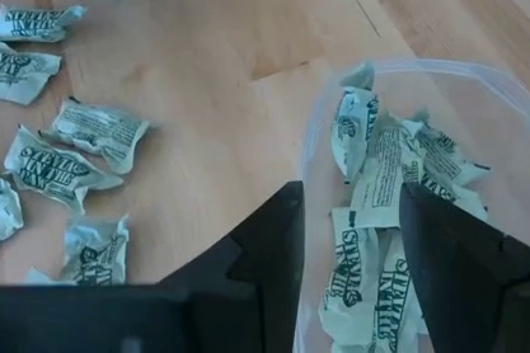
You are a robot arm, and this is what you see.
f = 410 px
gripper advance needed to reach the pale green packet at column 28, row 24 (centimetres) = 13.4
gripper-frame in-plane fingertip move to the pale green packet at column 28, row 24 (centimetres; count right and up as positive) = -16.9, 3.2
